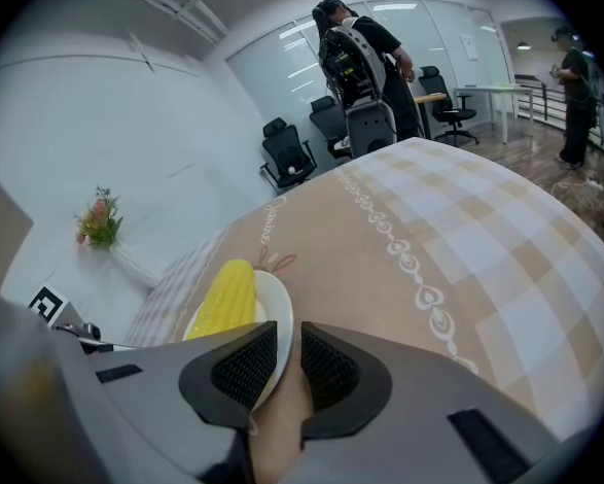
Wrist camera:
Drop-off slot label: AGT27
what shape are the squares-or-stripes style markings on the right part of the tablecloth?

Checked squares

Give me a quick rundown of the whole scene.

A gripper is reaching over a table with a tan and checked cloth, where a yellow ear of corn sits on a white plate. Flowers are off to the left by a white wall. Two people in dark tops stand in the background of an office-like room with black chairs and glass panels.

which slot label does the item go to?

AGT27

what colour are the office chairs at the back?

Black

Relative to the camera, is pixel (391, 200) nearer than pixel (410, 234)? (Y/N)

N

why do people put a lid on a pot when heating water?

It keeps the heat in so the water boils faster.

